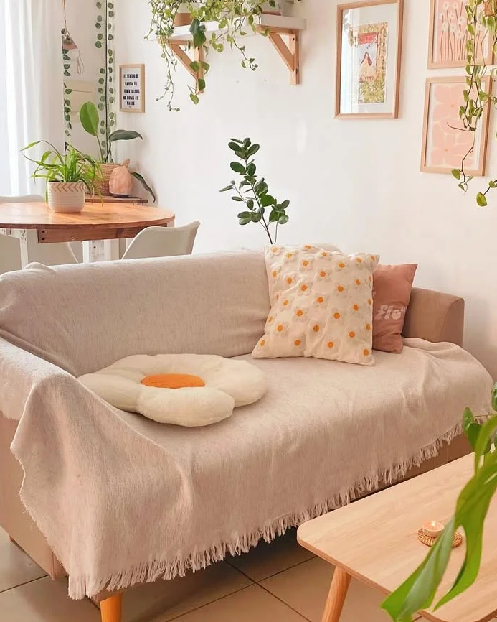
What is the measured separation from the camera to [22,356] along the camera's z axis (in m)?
1.96

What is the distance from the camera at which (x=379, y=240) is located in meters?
3.19

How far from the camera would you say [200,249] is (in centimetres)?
431

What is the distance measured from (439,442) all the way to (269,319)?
725 mm

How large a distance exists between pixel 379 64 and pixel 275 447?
1.77 m

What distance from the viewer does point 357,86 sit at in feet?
10.5

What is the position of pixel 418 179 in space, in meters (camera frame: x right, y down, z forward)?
(0.67, -0.52, 2.99)

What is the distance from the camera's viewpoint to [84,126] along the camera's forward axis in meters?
3.85

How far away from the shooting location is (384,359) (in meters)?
2.62

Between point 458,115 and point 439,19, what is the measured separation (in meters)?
0.37

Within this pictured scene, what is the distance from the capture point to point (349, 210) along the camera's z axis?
10.9 ft

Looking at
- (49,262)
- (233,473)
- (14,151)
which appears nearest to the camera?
(233,473)

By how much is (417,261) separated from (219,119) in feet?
4.86

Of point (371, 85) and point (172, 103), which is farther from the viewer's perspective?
point (172, 103)

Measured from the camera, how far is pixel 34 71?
4.54m

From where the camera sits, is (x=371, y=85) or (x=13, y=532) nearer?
(x=13, y=532)

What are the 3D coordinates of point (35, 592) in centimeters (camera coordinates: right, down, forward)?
(-57, 75, 213)

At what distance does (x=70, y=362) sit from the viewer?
238 cm

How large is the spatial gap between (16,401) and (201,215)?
2.49 meters

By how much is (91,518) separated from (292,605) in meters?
0.65

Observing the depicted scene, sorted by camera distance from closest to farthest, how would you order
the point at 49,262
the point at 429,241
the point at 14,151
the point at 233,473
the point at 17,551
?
the point at 233,473 → the point at 17,551 → the point at 429,241 → the point at 49,262 → the point at 14,151

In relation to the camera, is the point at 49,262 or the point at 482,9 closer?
the point at 482,9

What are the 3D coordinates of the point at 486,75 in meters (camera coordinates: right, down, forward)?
(0.84, -0.83, 2.66)
